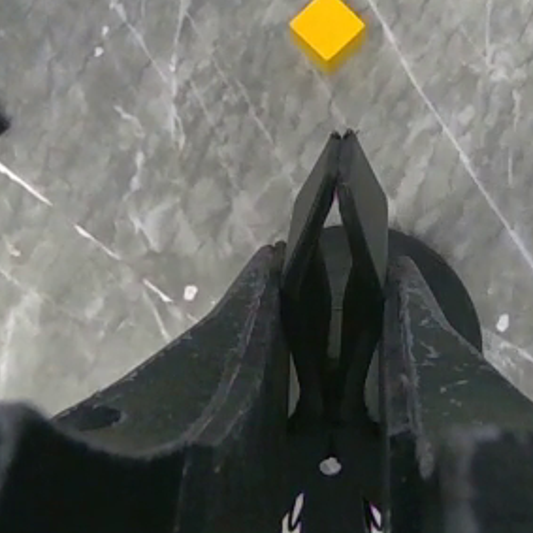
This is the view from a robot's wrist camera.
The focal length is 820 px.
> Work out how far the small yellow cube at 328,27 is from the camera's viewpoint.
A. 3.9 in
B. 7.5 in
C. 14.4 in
C. 14.4 in
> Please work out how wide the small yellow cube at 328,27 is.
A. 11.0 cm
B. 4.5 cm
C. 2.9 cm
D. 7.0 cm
C. 2.9 cm
